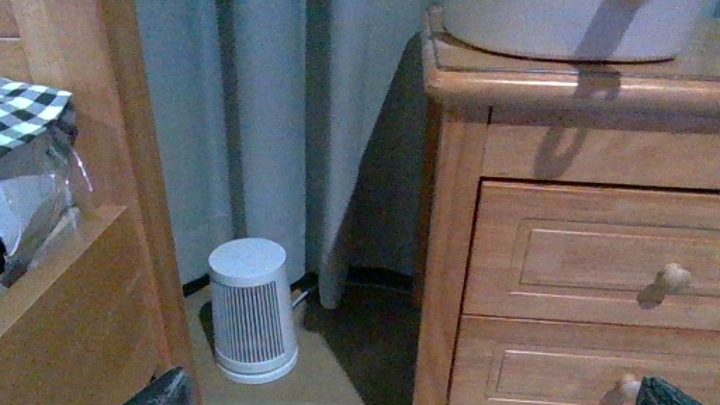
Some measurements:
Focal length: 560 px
Which vertical edge of the picture, right or left, is furthest from the beige plastic dustpan?
Answer:
Left
Suppose the right side of the image were blacked out. Would the beige plastic dustpan be hidden?
Answer:
Yes
